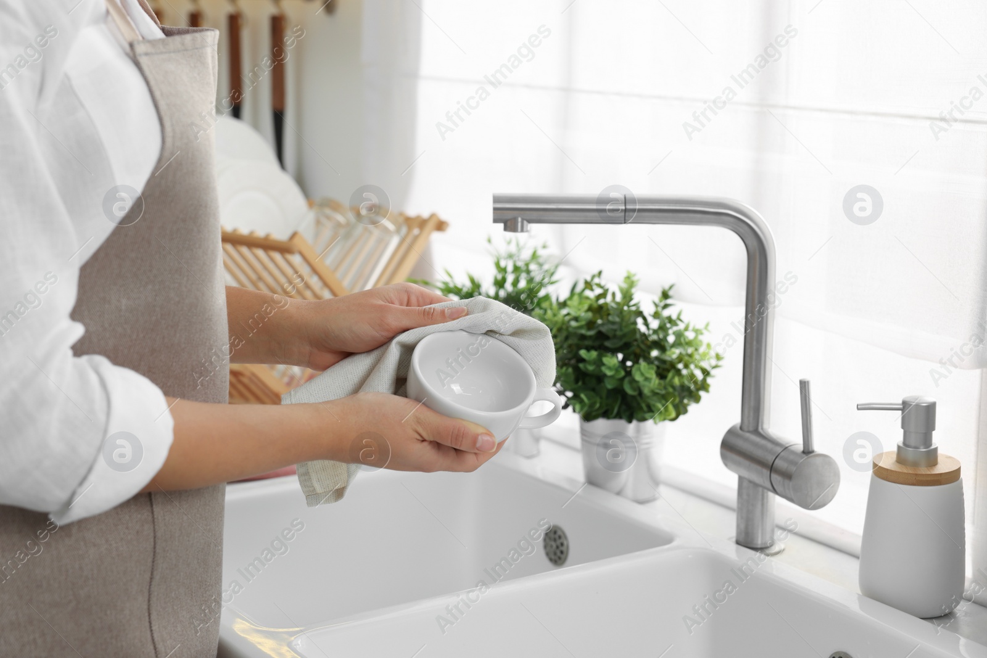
Question: What's the span of the soap dispenser along its longest direction? Roughly is fine. Use a full sentence.
Answer: The longest visible dimension of the soap dispenser is 167 mm.

Question: To grasp the soap dispenser, what opening width is needed? Roughly is fine. Use a full sentence.
Answer: The soap dispenser has a width of 74 mm.

Question: Edge to edge, how wide is the white plant pot @ column 623, row 457? Roughly is fine. Use a full sentence.
Answer: Measured across, the white plant pot @ column 623, row 457 comes to 77 mm.

Question: how long is the thing, the white ceramic cup
Roughly is fine. Use a full sentence.
Answer: Physically, the white ceramic cup is about 112 mm in length.

